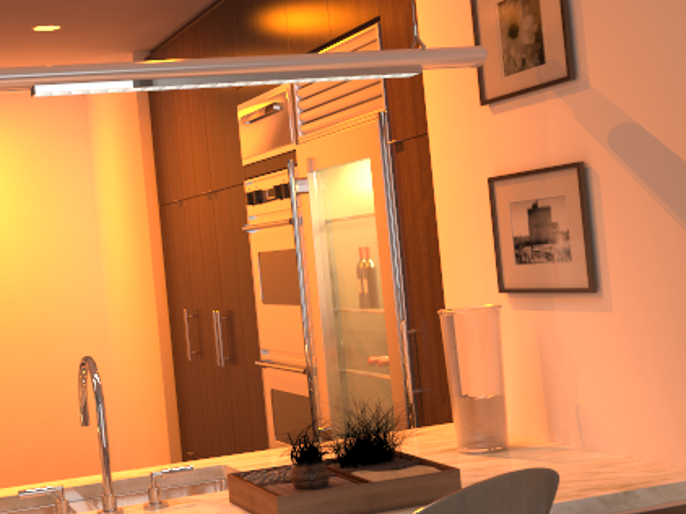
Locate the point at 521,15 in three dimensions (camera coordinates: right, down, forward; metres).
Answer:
(0.43, -0.58, 3.47)

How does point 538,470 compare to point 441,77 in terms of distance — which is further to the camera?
point 441,77

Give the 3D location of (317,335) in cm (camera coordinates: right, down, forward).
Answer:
(-9, 29, 530)

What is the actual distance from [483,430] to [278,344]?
2.44m

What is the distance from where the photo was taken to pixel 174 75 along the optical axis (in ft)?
10.2

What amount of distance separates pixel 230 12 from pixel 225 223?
975 mm

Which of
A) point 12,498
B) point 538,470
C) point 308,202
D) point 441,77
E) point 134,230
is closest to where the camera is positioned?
point 538,470

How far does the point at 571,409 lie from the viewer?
11.3ft

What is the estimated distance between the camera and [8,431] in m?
9.11

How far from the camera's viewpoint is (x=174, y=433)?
25.7ft

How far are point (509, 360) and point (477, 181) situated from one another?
483mm

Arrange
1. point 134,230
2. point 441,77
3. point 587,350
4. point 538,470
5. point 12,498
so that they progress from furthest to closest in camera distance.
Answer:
point 134,230 → point 441,77 → point 12,498 → point 587,350 → point 538,470

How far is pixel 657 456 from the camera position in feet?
10.2

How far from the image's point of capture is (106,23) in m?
6.80

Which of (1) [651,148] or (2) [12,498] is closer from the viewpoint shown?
(1) [651,148]

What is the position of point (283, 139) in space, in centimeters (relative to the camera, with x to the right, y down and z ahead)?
(-23, -45, 550)

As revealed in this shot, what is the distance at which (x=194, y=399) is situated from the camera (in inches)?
292

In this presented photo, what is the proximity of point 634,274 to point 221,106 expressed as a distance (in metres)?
3.54

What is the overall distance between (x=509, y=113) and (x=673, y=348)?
870 millimetres

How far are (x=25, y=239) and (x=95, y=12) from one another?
3019 millimetres

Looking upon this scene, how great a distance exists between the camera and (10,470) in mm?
9116

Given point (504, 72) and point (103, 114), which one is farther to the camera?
point (103, 114)

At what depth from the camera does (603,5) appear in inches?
123
